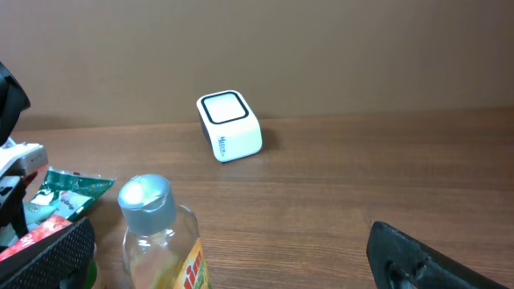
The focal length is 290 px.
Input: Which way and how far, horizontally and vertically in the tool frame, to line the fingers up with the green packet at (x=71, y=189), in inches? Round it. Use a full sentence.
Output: To center the green packet at (x=71, y=189) on the tool axis, the gripper moves 9 inches left and 7 inches down.
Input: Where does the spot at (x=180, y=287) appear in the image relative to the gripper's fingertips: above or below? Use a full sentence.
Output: In the image, the spot at (x=180, y=287) is below the gripper's fingertips.
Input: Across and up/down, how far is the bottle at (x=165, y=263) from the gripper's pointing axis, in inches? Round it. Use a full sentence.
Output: To line the gripper up with the bottle at (x=165, y=263) in its own frame, it should move 2 inches left and 3 inches down.
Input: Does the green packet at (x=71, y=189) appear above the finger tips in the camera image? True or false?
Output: True.
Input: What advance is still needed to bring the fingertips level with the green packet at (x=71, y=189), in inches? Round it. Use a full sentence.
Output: The approach depth from the fingertips to the green packet at (x=71, y=189) is about 10 inches.
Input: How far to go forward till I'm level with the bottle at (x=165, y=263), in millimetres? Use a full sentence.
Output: Along where the gripper points, the separation between its tips and the bottle at (x=165, y=263) is 53 millimetres.
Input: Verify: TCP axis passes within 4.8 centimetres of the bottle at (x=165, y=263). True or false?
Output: false
